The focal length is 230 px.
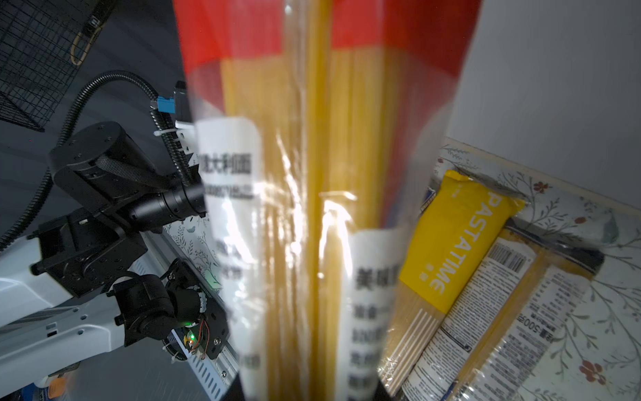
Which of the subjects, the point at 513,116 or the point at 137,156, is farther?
the point at 513,116

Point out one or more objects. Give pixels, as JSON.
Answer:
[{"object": "red-ended spaghetti bag", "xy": [312, 208]}]

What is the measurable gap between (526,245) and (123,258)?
0.452 metres

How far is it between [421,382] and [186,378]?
42.1 centimetres

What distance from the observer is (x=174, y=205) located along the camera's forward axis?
0.268m

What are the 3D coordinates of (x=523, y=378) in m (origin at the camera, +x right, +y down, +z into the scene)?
(0.205, 0.168, 0.249)

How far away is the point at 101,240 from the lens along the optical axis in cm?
23.5

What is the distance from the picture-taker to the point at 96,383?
53.1cm

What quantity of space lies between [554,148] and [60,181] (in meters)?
0.473

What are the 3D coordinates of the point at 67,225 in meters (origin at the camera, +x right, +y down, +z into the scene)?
(-0.279, 0.026, 0.240)

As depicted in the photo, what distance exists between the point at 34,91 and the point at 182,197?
14.38 inches

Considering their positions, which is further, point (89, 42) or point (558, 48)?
point (89, 42)

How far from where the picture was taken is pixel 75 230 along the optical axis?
23.9cm

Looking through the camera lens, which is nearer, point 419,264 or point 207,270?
point 419,264

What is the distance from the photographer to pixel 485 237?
0.282 metres

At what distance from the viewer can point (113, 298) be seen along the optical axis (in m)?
0.324

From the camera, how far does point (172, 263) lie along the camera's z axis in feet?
1.665

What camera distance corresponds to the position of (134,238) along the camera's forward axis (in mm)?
259
